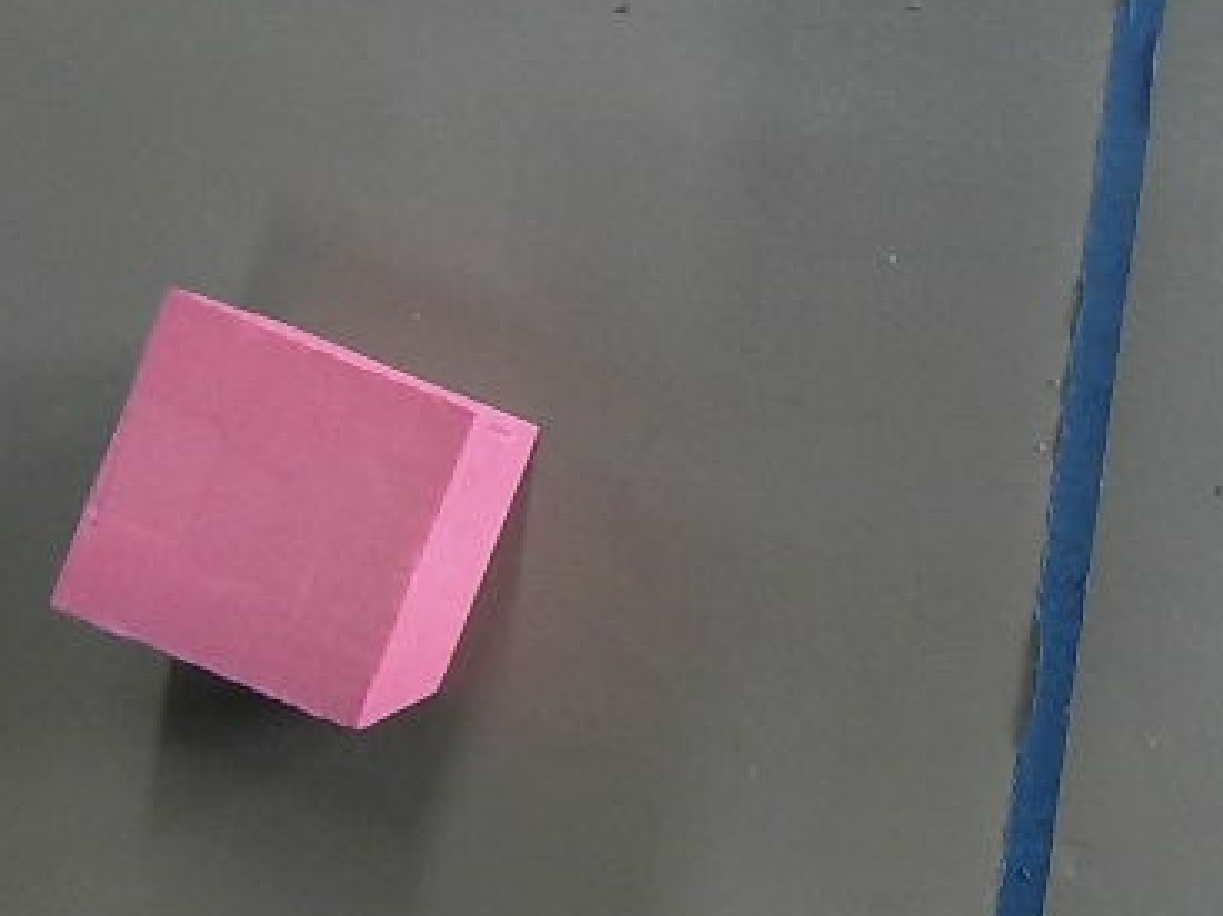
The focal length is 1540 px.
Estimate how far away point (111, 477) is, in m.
0.274
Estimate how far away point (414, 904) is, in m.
0.336
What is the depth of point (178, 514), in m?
0.274
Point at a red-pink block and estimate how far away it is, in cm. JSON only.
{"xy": [291, 507], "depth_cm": 27.3}
